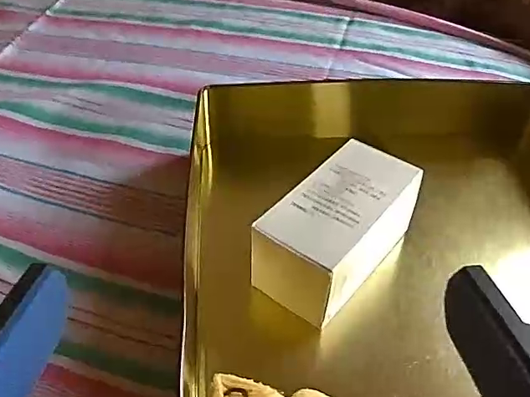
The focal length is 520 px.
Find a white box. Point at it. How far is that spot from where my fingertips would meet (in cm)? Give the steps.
Where the fingertips would meet: at (252, 258), depth ≈ 13.1 cm
White box: at (333, 227), depth ≈ 25.6 cm
Ahead = object depth - fingertip depth = 25.6 - 13.1 = 12.5 cm
Right of the fingertips ≈ 4.1 cm
Down from the fingertips ≈ 1.8 cm
Distance = √(ahead² + right² + down²) = √(12.5² + 4.1² + 1.8²) = 13.3 cm
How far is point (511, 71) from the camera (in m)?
0.475
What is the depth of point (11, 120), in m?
0.404
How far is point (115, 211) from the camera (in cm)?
33.2
